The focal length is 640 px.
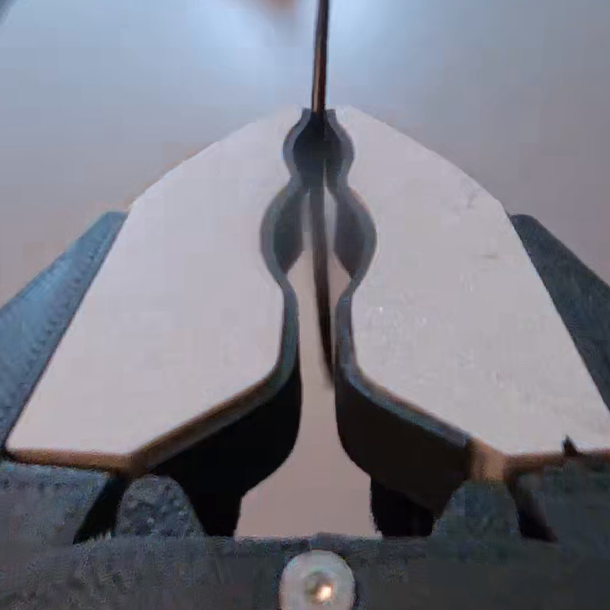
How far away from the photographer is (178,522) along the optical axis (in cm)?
6.4

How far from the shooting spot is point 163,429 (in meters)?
0.071

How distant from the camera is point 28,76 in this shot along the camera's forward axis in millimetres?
350

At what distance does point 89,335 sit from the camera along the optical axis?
79mm

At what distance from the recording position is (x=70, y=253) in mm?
90

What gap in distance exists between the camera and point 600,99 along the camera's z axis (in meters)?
0.250

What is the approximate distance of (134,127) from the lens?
31.7cm
